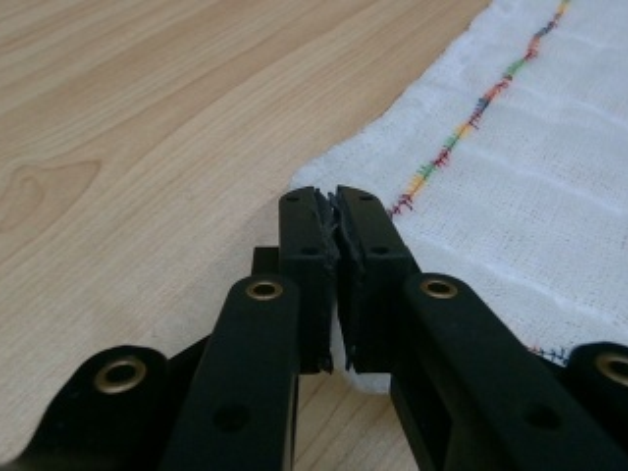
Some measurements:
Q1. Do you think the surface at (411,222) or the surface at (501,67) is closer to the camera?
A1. Pretty sure it's the surface at (411,222).

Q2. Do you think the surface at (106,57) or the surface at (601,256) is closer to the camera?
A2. Pretty sure it's the surface at (601,256).

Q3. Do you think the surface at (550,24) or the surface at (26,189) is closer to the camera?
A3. Pretty sure it's the surface at (26,189).

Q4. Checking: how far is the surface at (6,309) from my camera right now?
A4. Looks like 11.8 cm.

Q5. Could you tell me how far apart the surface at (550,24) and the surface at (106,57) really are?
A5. Straight line: 20.4 cm.

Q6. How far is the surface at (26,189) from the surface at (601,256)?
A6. Roughly 19.2 cm.

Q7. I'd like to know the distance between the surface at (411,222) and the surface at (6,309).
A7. 12.5 cm or so.

